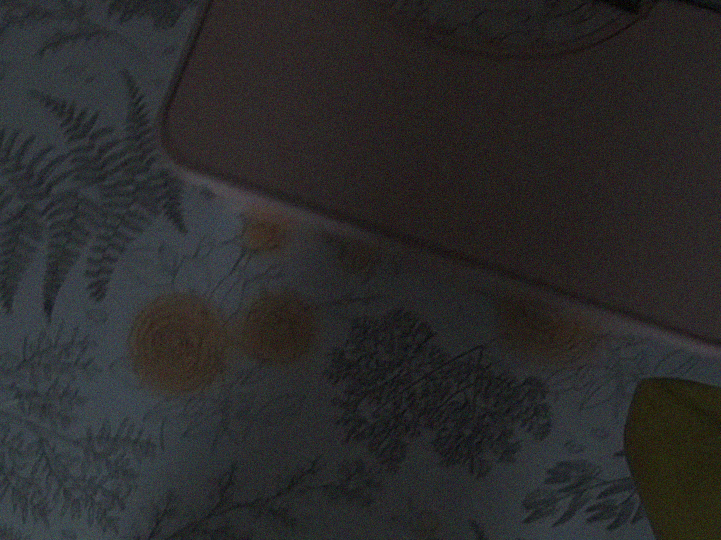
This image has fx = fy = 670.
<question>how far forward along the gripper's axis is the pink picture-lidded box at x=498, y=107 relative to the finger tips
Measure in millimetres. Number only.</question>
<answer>110</answer>
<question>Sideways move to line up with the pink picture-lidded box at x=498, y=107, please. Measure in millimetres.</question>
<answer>right 60</answer>
